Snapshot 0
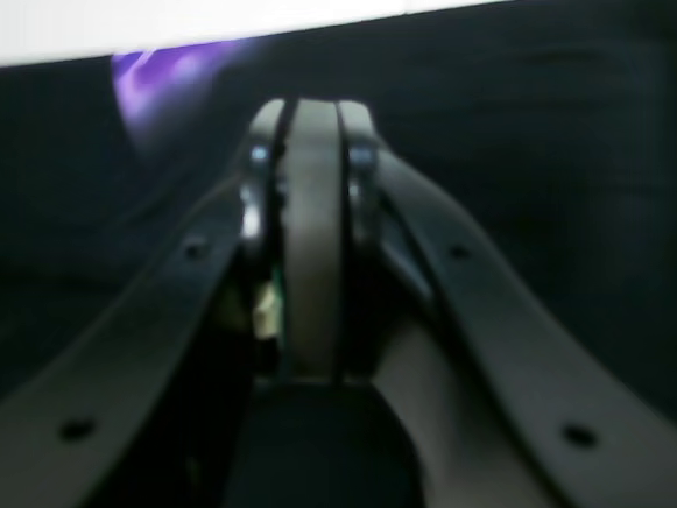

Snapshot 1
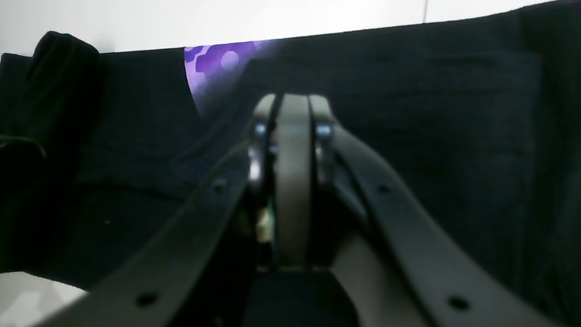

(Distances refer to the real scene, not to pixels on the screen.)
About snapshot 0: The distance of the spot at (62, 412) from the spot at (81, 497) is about 1.2 centimetres.
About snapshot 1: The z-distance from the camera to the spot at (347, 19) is 24.6 centimetres.
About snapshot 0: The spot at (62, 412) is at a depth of 6.1 centimetres.
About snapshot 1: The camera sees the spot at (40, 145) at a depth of 29.2 centimetres.
